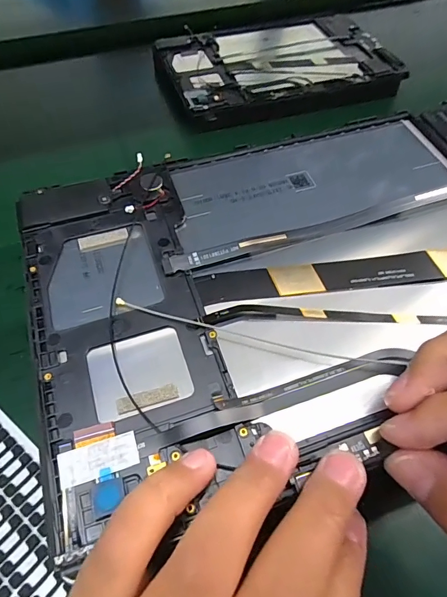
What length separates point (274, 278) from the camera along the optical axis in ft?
0.522

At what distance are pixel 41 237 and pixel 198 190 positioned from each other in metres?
0.070

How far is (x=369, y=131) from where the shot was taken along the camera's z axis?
210 millimetres

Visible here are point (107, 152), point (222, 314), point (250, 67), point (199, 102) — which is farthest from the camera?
point (107, 152)

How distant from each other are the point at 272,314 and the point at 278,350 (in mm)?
14

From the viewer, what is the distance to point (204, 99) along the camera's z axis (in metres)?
0.389

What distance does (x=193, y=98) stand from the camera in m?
0.387

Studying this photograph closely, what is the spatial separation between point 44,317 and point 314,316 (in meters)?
0.098

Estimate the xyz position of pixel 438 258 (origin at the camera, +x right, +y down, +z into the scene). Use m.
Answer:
(0.086, -0.016, 0.165)

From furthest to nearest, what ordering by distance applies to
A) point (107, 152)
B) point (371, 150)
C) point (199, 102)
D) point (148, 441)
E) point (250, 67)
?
point (107, 152) → point (250, 67) → point (199, 102) → point (371, 150) → point (148, 441)

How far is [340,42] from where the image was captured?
1.509ft

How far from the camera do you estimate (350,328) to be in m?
0.148

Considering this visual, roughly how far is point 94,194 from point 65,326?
6.3 cm

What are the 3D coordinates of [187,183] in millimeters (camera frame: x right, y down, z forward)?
(-16, -53, 187)

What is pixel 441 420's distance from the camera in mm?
108

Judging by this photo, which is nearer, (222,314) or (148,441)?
(148,441)

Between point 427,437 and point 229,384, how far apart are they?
0.060 meters

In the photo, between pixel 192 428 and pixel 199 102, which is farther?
pixel 199 102

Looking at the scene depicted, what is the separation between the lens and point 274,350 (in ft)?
0.471

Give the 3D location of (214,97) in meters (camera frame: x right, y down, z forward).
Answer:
(-0.009, -0.193, 0.393)

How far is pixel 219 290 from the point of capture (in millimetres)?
156

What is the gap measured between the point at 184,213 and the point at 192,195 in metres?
0.011

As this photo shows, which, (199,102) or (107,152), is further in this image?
(107,152)
